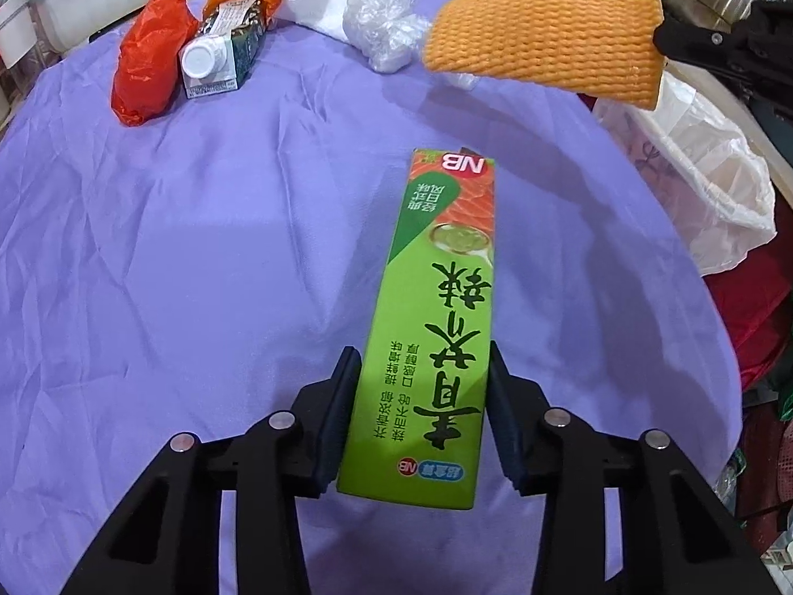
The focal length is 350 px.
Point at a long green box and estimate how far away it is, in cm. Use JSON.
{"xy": [440, 325], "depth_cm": 11.0}
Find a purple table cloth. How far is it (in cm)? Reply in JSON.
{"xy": [190, 263], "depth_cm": 14.5}
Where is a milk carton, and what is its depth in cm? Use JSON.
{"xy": [219, 53], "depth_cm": 18.2}
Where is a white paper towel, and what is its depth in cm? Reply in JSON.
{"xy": [321, 2], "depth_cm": 25.7}
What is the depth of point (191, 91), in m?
0.202
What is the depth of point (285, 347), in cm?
13.7
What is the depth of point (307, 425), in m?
0.076
